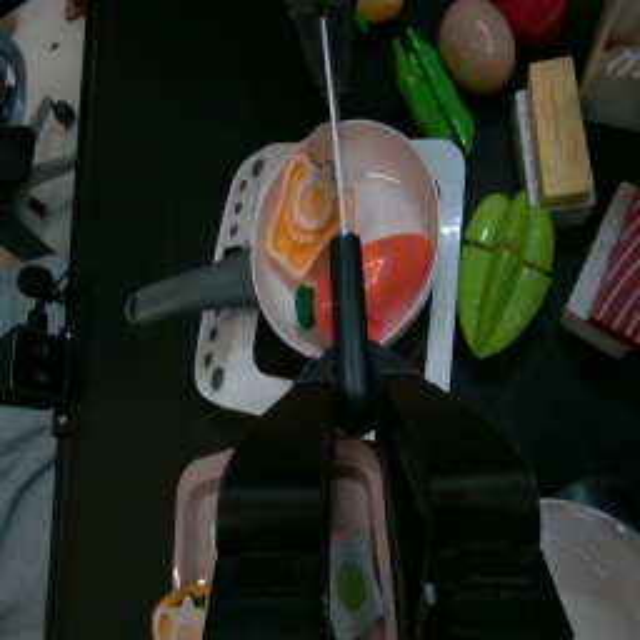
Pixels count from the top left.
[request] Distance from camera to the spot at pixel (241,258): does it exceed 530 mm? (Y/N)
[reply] N
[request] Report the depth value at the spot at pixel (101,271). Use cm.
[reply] roughly 37.3 cm
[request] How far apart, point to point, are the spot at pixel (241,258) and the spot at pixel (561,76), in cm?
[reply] roughly 22.4 cm
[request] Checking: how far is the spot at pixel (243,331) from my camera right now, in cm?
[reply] roughly 28.0 cm
